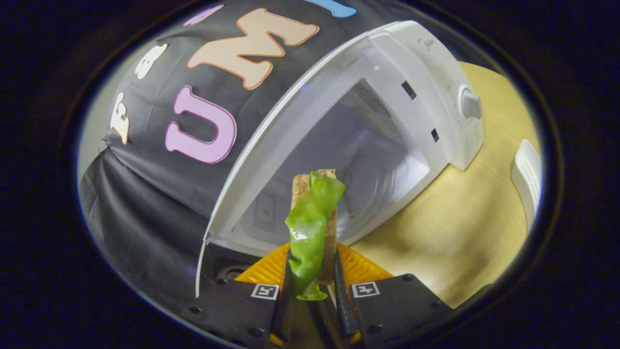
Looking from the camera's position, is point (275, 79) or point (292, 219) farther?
point (275, 79)

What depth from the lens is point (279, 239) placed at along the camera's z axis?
0.25 m

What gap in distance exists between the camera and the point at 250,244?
205mm

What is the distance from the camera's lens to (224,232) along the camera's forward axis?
18.6 cm

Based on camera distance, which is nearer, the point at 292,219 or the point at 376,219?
the point at 292,219

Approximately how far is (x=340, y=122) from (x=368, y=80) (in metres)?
0.22

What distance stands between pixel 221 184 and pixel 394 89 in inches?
25.69

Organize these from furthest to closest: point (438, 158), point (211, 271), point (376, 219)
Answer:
point (376, 219) → point (438, 158) → point (211, 271)

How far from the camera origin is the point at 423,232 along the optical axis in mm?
179

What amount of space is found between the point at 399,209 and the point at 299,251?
0.662 feet

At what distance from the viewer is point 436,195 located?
0.19 metres

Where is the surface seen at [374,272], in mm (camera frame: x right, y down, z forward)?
(44, 72, 79)

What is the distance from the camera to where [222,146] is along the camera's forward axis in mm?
469

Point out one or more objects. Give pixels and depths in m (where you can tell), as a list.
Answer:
- white rectangular tray (528, 174)
- white microwave oven (387, 87): 0.103 m

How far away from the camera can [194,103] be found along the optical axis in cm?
34.3

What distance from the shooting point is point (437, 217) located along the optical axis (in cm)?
17.0

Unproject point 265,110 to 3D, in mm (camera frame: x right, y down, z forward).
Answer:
(-138, -241, 427)

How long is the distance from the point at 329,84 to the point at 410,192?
207mm
